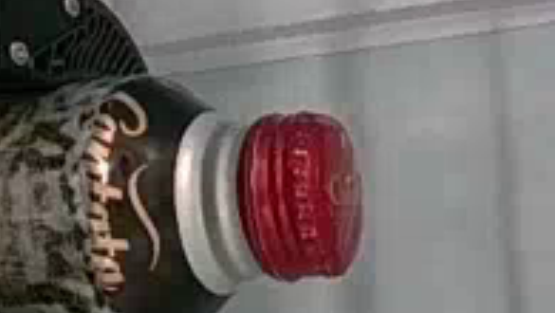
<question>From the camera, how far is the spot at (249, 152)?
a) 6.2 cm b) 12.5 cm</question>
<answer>b</answer>
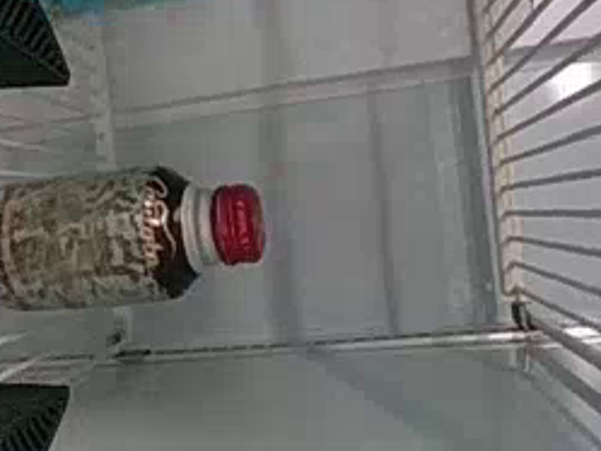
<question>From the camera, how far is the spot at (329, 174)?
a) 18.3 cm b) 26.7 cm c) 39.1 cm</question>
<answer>c</answer>
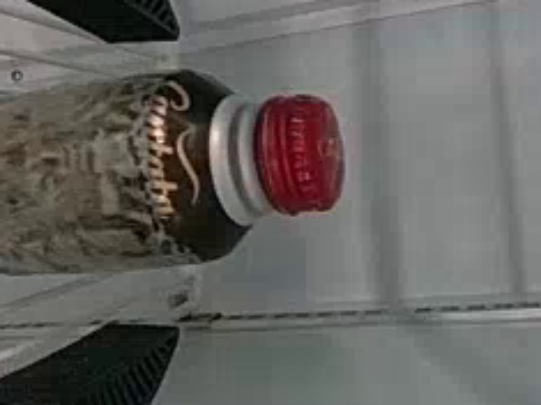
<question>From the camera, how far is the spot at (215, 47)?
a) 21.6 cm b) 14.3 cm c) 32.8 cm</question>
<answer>c</answer>
